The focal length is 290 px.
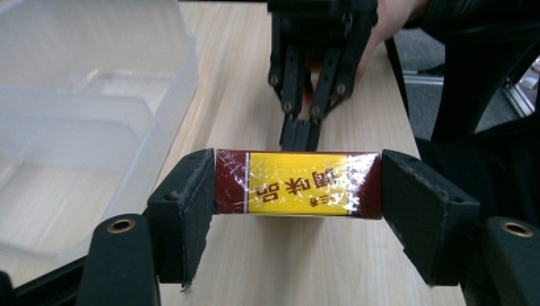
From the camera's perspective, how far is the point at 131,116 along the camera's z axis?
0.689 ft

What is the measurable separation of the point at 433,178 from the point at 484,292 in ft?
0.090

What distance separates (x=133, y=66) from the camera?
316mm

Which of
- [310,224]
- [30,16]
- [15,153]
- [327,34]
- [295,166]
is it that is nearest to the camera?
[295,166]

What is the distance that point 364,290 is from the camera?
180 millimetres

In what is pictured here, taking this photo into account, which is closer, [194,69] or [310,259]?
[310,259]

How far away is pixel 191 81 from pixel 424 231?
0.253 metres

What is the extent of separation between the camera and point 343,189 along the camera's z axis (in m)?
0.093

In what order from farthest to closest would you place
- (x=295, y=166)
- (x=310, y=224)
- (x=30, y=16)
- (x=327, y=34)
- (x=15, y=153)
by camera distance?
(x=30, y=16) → (x=15, y=153) → (x=310, y=224) → (x=327, y=34) → (x=295, y=166)

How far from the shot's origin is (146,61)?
0.310m

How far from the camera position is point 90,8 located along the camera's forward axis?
0.279m

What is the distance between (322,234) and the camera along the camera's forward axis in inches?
8.04

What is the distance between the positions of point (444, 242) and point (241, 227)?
157 millimetres

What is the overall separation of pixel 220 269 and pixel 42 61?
256 millimetres

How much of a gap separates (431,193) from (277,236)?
0.479ft

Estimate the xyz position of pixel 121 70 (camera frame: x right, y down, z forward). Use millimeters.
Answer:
(-165, -92, 319)

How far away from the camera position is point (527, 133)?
0.288m

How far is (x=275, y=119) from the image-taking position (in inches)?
10.86

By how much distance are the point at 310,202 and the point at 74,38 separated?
32.1 cm

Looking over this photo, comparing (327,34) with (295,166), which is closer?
(295,166)

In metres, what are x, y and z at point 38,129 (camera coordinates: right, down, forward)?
(-0.170, -0.017, 0.210)

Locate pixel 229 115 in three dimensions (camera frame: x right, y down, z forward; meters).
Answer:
(-0.039, -0.037, 0.280)

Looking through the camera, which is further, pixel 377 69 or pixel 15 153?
pixel 377 69
